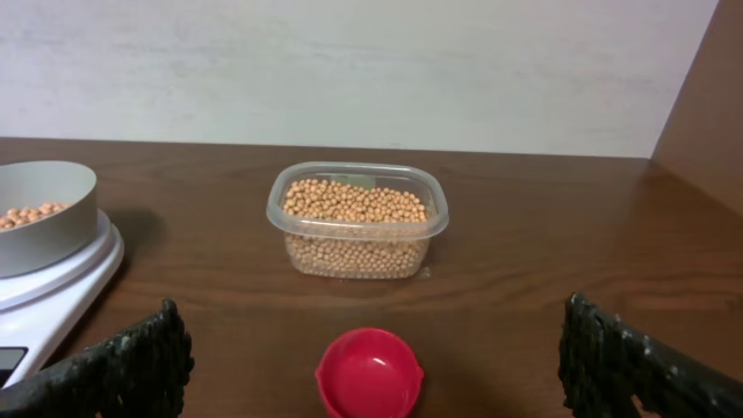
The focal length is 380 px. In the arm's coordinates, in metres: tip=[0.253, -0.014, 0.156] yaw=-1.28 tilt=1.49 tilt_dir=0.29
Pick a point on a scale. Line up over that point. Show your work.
Scale: pixel (48, 295)
Spot straight below the gripper: below the image
Error right in the image ~ -0.242 m
Error up in the image ~ 0.148 m
Image right, in the arm's axes = (cos(yaw), sin(yaw)) = (cos(-1.28), sin(-1.28)) = (0.287, -0.958)
Image up, in the arm's axes = (-sin(yaw), cos(yaw)) = (0.958, 0.287)
Move = error right * image right + error up * image up = -0.242 * (0.287, -0.958) + 0.148 * (0.958, 0.287) = (0.072, 0.274) m
Target = tip + move = (0.253, -0.014) + (0.072, 0.274) = (0.325, 0.260) m
Distance to move = sqrt(0.072**2 + 0.274**2) = 0.283 m
Already lined up (within 0.02 m)? 0.283 >= 0.02, so no
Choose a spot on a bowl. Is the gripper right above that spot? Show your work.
Bowl: pixel (369, 372)
Spot straight below the gripper: below the image
Error right in the image ~ 0.006 m
Error up in the image ~ 0.100 m
Image right, in the arm's axes = (cos(yaw), sin(yaw)) = (cos(-1.28), sin(-1.28)) = (0.287, -0.958)
Image up, in the arm's axes = (-sin(yaw), cos(yaw)) = (0.958, 0.287)
Move = error right * image right + error up * image up = 0.006 * (0.287, -0.958) + 0.100 * (0.958, 0.287) = (0.098, 0.023) m
Target = tip + move = (0.253, -0.014) + (0.098, 0.023) = (0.351, 0.009) m
Distance to move = sqrt(0.098**2 + 0.023**2) = 0.101 m
Lined up (within 0.02 m)? 0.101 >= 0.02, so no
